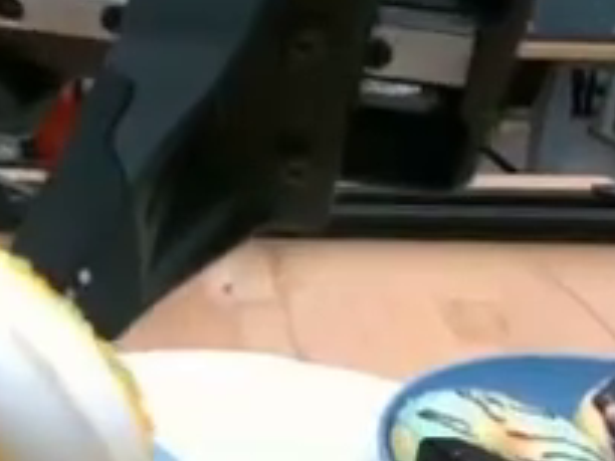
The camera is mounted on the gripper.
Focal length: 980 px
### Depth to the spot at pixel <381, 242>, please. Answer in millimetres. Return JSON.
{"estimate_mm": 726}

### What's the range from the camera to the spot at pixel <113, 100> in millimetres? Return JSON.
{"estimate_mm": 128}

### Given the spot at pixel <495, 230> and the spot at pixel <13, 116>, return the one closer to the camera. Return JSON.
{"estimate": "spot at pixel <13, 116>"}

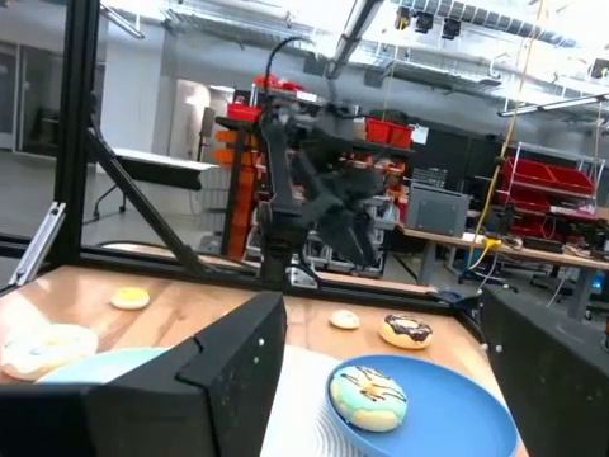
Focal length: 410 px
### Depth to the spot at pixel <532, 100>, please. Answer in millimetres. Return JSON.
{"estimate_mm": 4707}

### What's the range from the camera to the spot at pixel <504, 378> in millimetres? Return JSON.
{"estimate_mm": 88}

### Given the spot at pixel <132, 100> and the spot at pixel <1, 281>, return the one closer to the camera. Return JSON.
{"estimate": "spot at pixel <1, 281>"}

